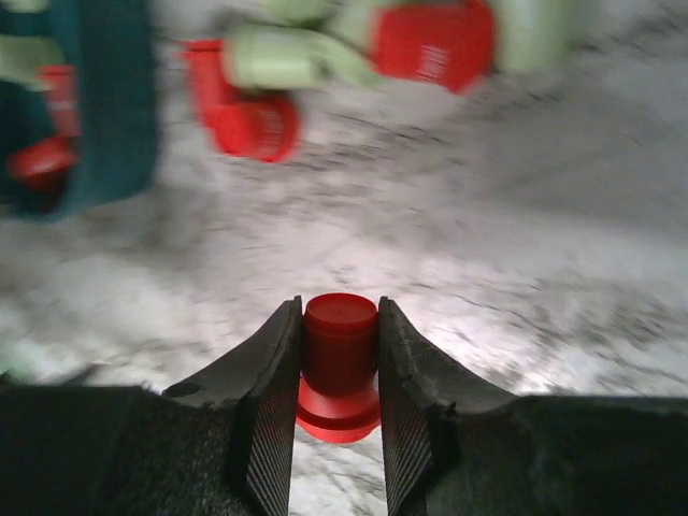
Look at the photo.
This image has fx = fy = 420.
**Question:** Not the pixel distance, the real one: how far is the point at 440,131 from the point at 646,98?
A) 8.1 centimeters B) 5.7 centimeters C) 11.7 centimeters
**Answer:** A) 8.1 centimeters

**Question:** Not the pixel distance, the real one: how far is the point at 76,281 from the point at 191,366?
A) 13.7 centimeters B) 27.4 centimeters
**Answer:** A) 13.7 centimeters

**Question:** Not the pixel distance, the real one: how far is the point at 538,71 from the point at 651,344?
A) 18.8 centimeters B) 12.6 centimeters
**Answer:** B) 12.6 centimeters

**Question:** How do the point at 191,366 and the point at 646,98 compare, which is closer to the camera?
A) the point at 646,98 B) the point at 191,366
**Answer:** A) the point at 646,98

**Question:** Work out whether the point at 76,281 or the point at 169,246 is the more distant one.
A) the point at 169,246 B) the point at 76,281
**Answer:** B) the point at 76,281

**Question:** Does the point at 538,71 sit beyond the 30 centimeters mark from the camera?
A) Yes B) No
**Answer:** B) No

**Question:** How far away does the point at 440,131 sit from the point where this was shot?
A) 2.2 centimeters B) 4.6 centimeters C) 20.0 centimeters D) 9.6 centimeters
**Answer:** C) 20.0 centimeters

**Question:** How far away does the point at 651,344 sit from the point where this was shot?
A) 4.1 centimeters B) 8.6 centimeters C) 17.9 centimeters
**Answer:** C) 17.9 centimeters

